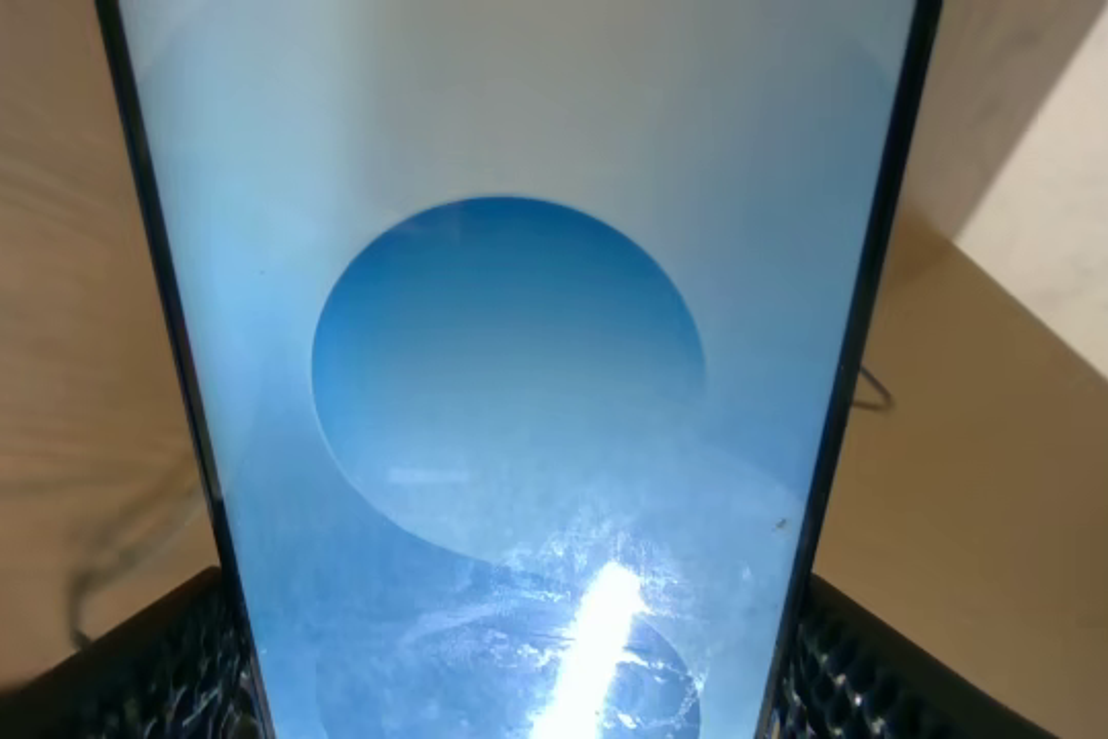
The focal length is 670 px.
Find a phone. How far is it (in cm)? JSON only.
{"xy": [520, 212], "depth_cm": 6.9}
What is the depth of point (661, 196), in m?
0.067
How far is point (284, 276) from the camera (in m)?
0.073
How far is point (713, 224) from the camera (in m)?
0.068
